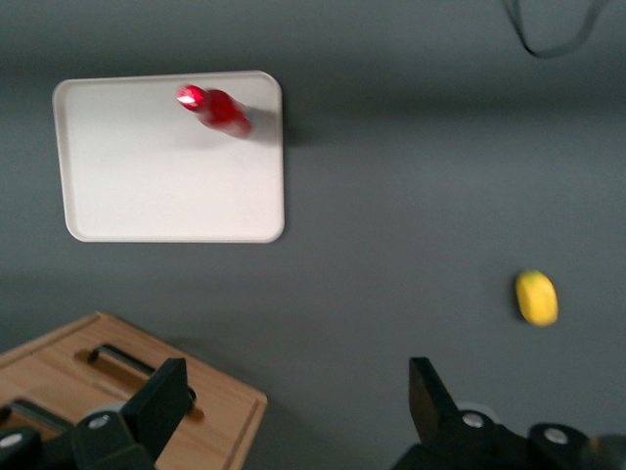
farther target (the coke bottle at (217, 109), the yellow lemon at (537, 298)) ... yellow lemon
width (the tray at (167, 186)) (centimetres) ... 26.9
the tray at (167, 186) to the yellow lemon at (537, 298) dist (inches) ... 23.7
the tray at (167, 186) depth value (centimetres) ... 62.1
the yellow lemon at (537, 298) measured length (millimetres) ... 85
